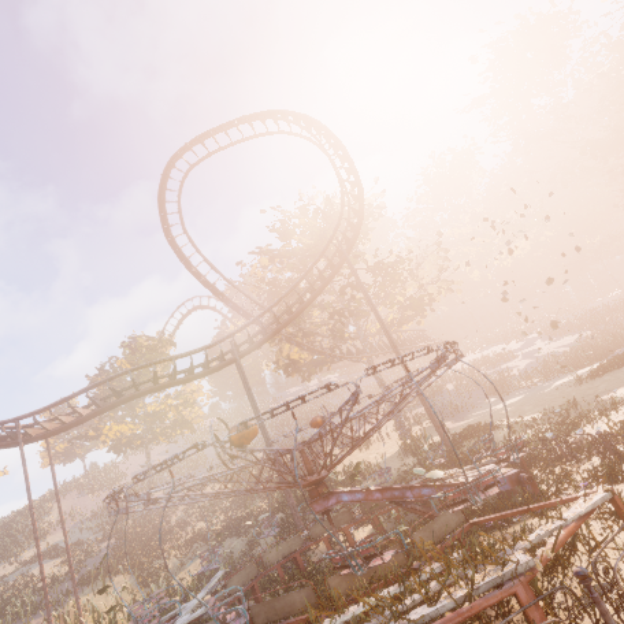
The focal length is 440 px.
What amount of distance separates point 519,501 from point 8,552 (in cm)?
5149

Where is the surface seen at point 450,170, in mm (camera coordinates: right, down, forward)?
(18401, -19367, 59371)

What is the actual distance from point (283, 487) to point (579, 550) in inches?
254

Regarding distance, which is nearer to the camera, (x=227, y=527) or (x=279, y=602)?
(x=279, y=602)

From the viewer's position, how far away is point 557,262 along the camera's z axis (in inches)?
2566

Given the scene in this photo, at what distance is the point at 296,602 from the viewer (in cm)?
862

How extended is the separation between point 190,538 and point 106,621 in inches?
360

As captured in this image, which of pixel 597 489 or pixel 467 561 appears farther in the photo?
pixel 597 489

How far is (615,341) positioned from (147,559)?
3546cm

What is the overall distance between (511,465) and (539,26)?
66625 mm

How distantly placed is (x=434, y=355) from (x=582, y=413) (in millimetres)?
58738

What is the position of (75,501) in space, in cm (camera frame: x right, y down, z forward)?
(-3001, 2362, 5522)

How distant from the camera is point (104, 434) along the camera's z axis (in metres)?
38.3

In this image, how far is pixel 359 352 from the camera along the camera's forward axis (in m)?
35.9

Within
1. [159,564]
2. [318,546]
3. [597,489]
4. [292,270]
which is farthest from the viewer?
[292,270]

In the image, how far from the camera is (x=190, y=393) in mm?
44865

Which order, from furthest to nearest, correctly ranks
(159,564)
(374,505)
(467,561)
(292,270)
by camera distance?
(292,270), (159,564), (374,505), (467,561)

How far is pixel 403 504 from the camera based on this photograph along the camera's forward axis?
39.8 ft

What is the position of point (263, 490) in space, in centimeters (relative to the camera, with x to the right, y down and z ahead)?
(-133, 453, 1174)

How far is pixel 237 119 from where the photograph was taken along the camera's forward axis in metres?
27.2

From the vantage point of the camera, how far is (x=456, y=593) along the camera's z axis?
6547mm

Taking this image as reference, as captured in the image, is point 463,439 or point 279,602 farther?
point 463,439

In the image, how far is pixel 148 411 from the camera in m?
45.8
